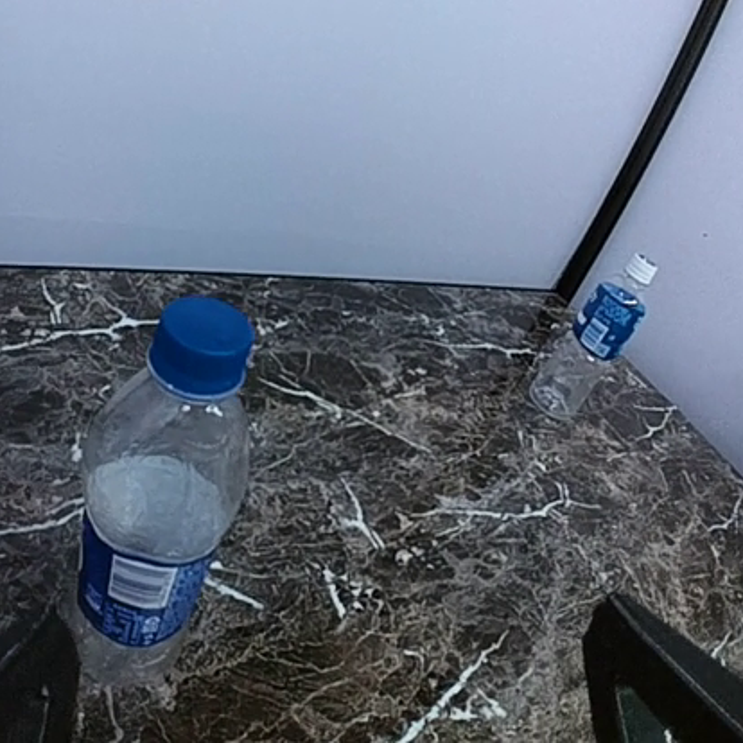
Q: Of right or left, which half of the picture contains the blue cap at column 203, row 340?
A: Left
Q: Which image half, left or right, should the arm drop a lid in so it shares a side with the white cap at column 639, row 268?
A: Right
Q: If a gripper meant to grasp the leftmost of the bottle at column 167, row 442 or the white cap at column 639, row 268 in the image slipped onto the other one, which did it end up grasping?
A: The white cap
Q: If the lens is focused on the white cap at column 639, row 268, should I tell the photographer to turn the focus nearer or farther to sharpen the blue cap at column 203, row 340?
A: Nearer
